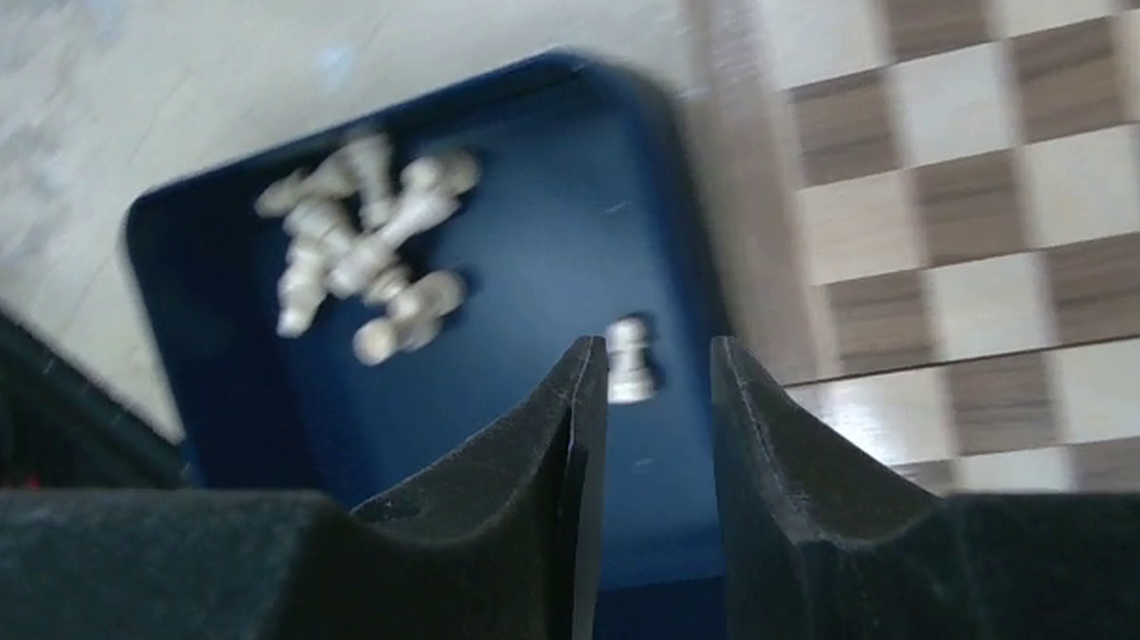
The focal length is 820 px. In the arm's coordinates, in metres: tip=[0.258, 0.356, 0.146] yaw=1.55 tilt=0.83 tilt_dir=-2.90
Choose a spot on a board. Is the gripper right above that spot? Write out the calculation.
Board: at (1088, 284)
Spot straight below the gripper: (756, 284)
Offset right in the image ≈ 0.094 m
Offset up in the image ≈ 0.003 m
Image right, in the arm's axes = (cos(yaw), sin(yaw)) = (cos(1.55), sin(1.55)) = (0.021, 1.000)
Image up, in the arm's axes = (-sin(yaw), cos(yaw)) = (-1.000, 0.021)
Move = offset right · image right + offset up · image up = 0.094 · (0.021, 1.000) + 0.003 · (-1.000, 0.021) = (-0.001, 0.094) m
Goal = tip + move = (0.258, 0.356) + (-0.001, 0.094) = (0.257, 0.450) m
Length of the move = √((-0.001)² + 0.094²) = 0.094 m
Lined up (within 0.02 m)? 0.094 ≥ 0.02, so no
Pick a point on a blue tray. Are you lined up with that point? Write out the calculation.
Blue tray: at (570, 240)
Spot straight below the gripper: (756, 284)
Offset right in the image ≈ -0.069 m
Offset up in the image ≈ 0.011 m
Image right, in the arm's axes = (cos(yaw), sin(yaw)) = (cos(1.55), sin(1.55)) = (0.021, 1.000)
Image up, in the arm's axes = (-sin(yaw), cos(yaw)) = (-1.000, 0.021)
Move = offset right · image right + offset up · image up = -0.069 · (0.021, 1.000) + 0.011 · (-1.000, 0.021) = (-0.012, -0.069) m
Goal = tip + move = (0.258, 0.356) + (-0.012, -0.069) = (0.246, 0.287) m
Length of the move = √((-0.012)² + (-0.069)²) = 0.070 m
Lined up (within 0.02 m)? 0.070 ≥ 0.02, so no
